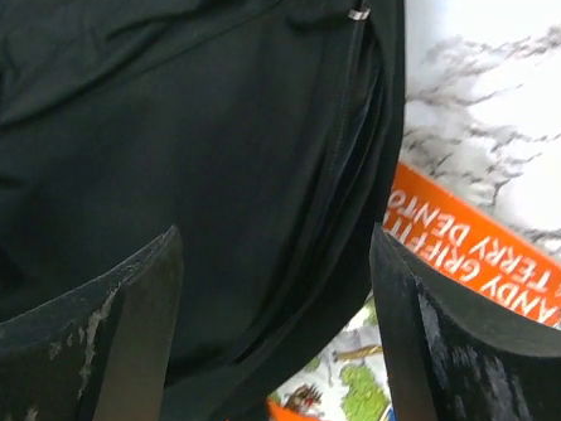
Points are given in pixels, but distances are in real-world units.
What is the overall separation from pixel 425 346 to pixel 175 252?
0.256 feet

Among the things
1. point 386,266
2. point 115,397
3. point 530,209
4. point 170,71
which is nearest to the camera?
point 115,397

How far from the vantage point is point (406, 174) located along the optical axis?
230 millimetres

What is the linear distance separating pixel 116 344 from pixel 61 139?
0.235 metres

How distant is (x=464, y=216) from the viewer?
223 mm

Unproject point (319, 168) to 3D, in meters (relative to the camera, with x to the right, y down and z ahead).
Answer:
(0.017, -0.019, 0.221)

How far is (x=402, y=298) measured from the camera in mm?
105

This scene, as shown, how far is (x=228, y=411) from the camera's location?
25.9cm

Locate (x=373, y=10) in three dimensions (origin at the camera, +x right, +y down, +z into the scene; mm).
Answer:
(40, -86, 205)

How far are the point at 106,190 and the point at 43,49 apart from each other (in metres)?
0.099

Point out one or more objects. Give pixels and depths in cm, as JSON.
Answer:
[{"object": "orange book", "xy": [483, 265], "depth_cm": 22.1}]

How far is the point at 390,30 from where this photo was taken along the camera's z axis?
20.2 centimetres

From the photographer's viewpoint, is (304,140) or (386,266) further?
(304,140)

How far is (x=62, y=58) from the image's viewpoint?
11.61 inches

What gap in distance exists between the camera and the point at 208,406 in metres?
0.250

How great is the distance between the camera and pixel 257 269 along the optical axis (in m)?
0.241

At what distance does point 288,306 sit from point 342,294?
0.085 ft

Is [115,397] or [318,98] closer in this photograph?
[115,397]
